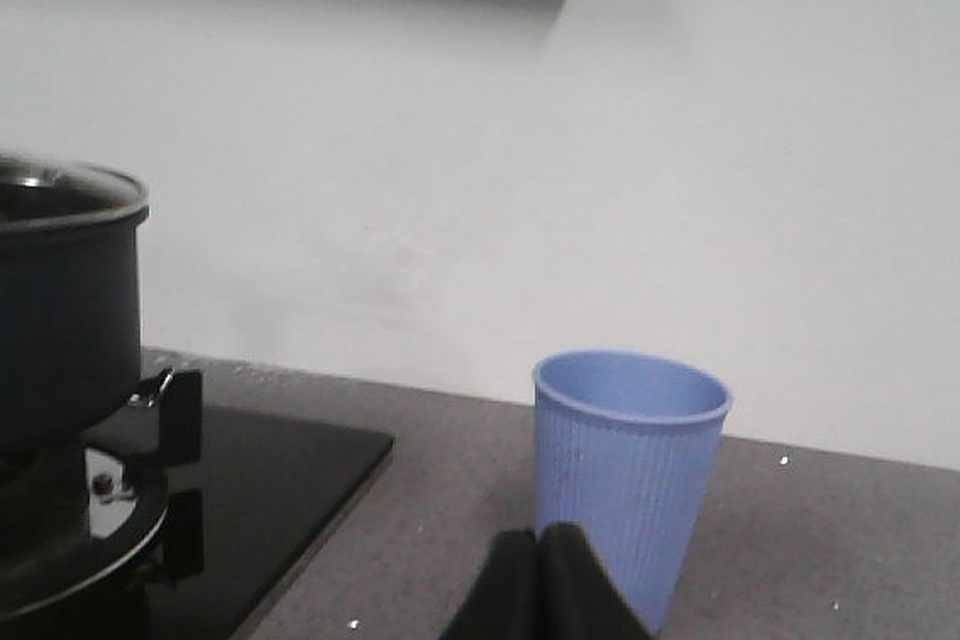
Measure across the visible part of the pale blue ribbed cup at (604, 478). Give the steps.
Physical size ≈ 6.8 cm
Edge pixels: (536, 458), (700, 507)
Size in pixels = √((700 − 536)² + (507 − 458)²) = 171 px
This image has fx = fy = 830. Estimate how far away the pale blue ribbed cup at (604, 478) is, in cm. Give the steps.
Distance = focal length × physical size / size in pixels = 830 × 6.8 / 171 = 33.0 cm
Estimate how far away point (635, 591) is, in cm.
33.4
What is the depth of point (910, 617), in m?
0.40
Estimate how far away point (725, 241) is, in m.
0.55
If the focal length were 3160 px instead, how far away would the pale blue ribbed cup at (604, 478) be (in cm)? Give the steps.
Distance = focal length × physical size / size in pixels = 3160 × 6.8 / 171 = 125.7 cm
